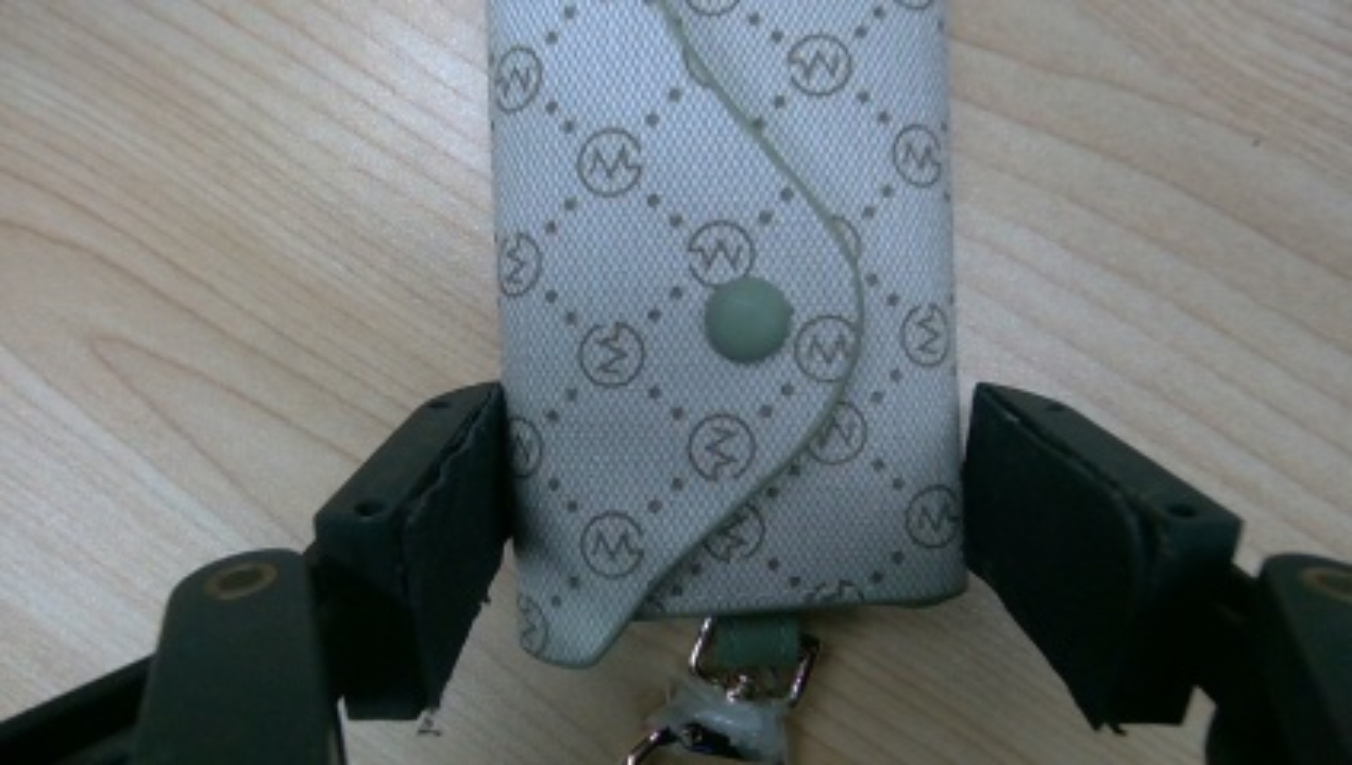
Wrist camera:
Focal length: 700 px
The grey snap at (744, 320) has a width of 10 mm.
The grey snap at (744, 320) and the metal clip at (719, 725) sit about 61 mm from each other.
